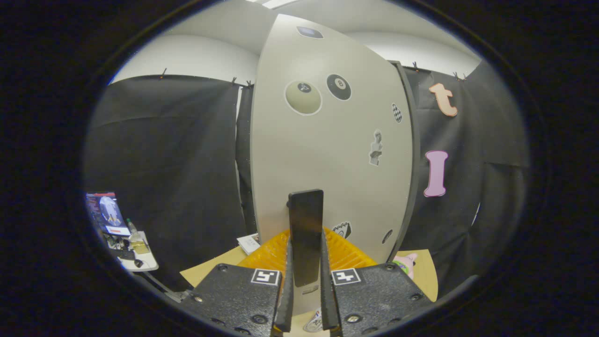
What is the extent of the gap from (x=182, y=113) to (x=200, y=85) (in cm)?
30.2

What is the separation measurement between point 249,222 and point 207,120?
0.946 metres

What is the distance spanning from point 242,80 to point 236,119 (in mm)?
455

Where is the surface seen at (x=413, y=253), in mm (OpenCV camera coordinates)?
(603, 526, 518)

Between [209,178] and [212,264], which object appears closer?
[212,264]

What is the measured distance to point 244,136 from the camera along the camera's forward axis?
102.4cm

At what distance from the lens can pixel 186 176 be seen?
0.766 meters

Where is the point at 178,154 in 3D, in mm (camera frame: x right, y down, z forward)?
(-818, -120, 714)

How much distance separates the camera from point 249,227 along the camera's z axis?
3.558ft

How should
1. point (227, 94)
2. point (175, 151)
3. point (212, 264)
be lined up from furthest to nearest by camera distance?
point (227, 94), point (175, 151), point (212, 264)

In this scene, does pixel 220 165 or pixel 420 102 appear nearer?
pixel 420 102

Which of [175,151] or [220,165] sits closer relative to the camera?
[175,151]

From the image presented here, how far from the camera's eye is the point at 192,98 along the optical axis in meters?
0.731

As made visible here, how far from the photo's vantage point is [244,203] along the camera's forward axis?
1.073 meters

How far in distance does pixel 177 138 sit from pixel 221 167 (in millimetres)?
413

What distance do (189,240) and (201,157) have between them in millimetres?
701

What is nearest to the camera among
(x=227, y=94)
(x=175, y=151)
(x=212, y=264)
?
(x=212, y=264)

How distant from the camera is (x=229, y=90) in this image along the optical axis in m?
0.944

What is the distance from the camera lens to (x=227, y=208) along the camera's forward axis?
3.191 ft

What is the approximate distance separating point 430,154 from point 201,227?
5.166ft

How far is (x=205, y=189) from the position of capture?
0.863 m

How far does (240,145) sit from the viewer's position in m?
1.038

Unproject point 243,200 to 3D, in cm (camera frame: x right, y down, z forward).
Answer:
(-46.8, 26.3, 107.5)
